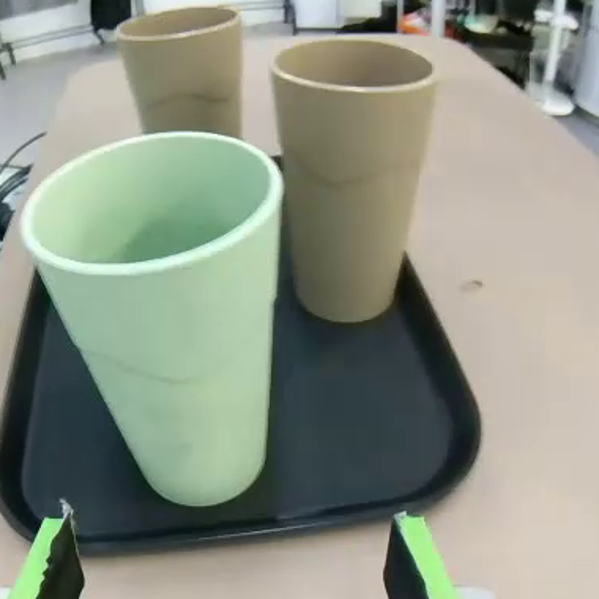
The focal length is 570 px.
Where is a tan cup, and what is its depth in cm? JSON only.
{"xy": [355, 98], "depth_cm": 22.8}
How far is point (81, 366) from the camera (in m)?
0.352
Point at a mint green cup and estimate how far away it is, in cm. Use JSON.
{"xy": [152, 234], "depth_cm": 23.5}
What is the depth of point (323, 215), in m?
0.290
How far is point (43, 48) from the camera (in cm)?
349.2
